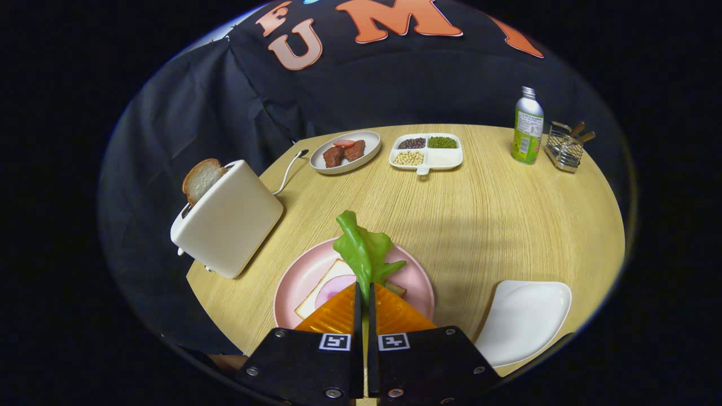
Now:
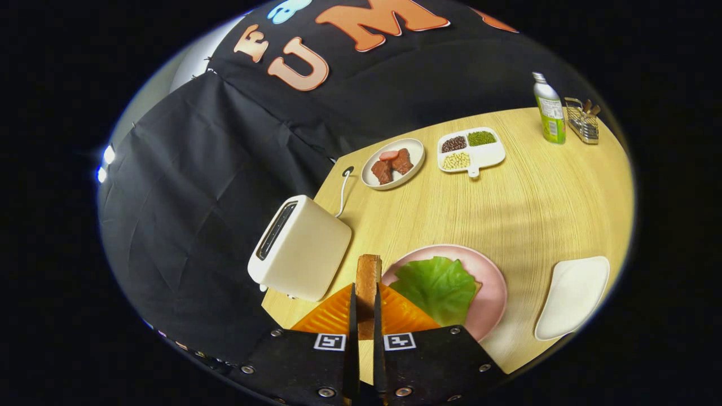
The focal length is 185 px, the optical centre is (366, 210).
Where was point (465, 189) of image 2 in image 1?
[410, 187]
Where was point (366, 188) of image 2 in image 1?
[312, 171]
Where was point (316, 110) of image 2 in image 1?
[294, 89]
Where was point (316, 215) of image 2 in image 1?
[249, 184]
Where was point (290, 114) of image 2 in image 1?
[268, 90]
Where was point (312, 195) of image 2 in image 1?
[260, 170]
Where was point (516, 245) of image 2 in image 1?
[453, 250]
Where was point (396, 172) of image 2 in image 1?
[345, 160]
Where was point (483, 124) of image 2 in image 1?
[449, 131]
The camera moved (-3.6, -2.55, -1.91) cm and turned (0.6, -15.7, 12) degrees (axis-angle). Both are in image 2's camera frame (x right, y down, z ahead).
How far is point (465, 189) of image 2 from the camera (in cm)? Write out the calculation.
Match in image 1: (410, 187)
Lens distortion: too large to triangulate
Estimated depth ≈ 31.8 cm
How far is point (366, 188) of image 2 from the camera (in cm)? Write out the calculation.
Match in image 1: (312, 171)
Lens distortion: too large to triangulate
Estimated depth ≈ 53.9 cm
